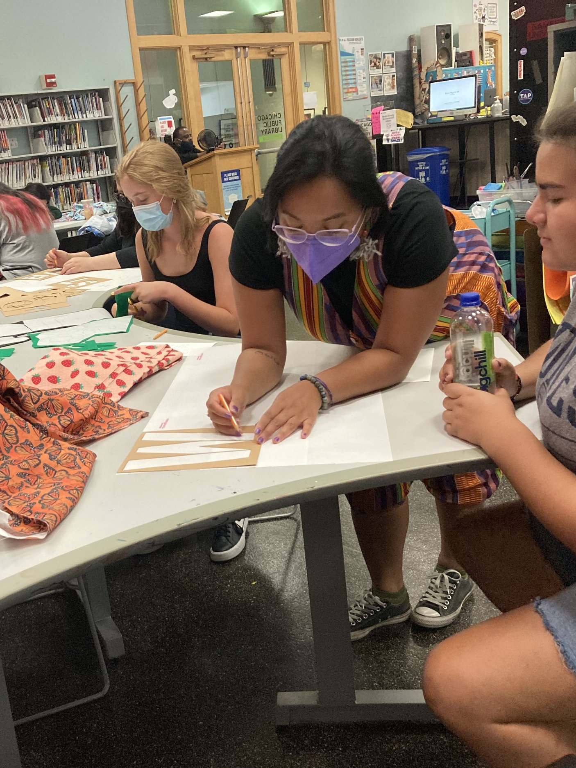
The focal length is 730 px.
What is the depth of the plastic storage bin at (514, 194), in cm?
386.4
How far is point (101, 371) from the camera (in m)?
1.736
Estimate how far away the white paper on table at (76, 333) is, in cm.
224.0
